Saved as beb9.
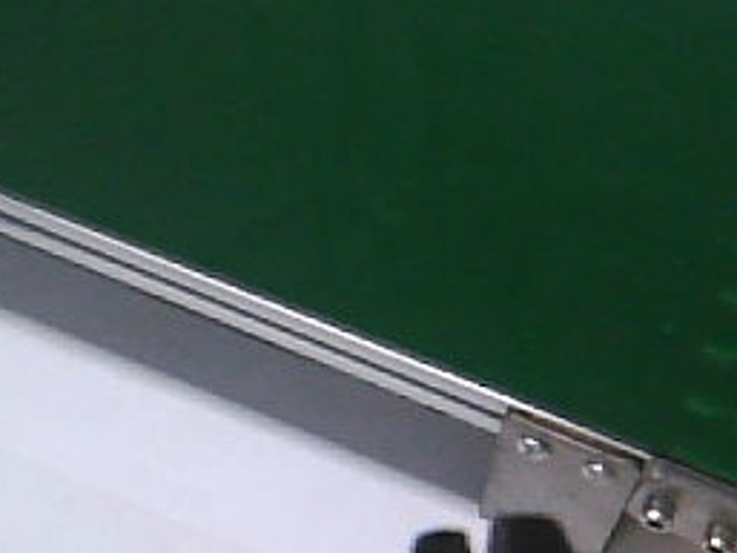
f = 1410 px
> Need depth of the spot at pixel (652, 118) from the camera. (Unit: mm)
351 millimetres
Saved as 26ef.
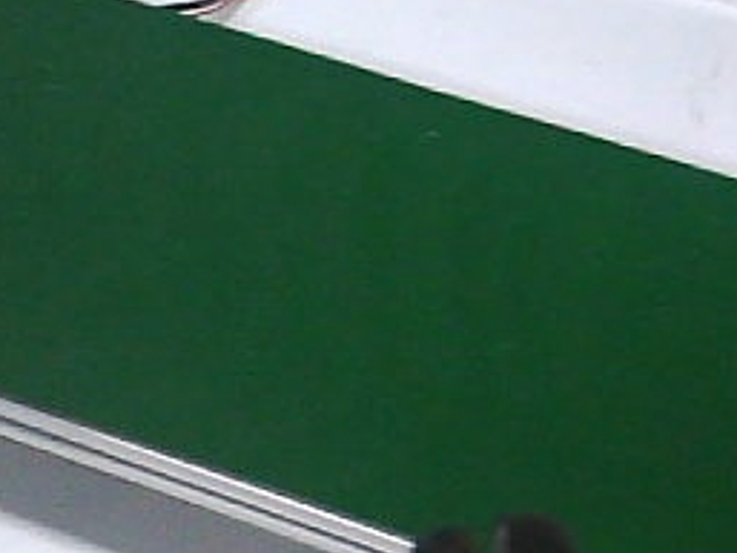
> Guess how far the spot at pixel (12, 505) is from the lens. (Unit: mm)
436 millimetres
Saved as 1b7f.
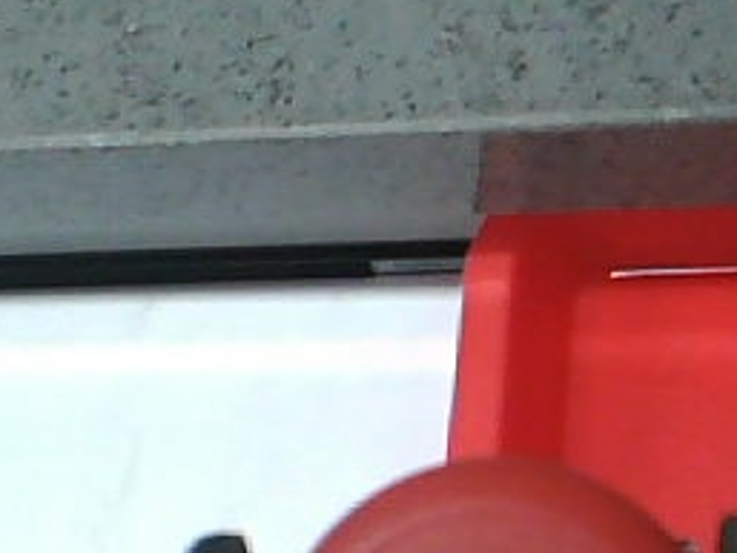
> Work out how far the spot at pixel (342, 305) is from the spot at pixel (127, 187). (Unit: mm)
81 millimetres
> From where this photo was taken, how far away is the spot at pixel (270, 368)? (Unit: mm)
411 millimetres
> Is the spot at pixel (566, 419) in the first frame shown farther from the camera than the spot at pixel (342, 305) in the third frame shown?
No
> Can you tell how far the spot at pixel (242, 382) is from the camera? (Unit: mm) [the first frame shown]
392 millimetres
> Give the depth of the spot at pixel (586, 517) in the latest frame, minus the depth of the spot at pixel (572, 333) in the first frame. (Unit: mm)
-219 millimetres
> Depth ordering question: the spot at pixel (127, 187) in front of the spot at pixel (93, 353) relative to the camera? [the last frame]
Yes
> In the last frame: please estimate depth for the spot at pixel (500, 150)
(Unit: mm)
321 millimetres
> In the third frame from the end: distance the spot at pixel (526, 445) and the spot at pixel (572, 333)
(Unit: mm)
28 millimetres
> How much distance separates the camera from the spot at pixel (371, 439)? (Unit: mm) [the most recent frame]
392 millimetres
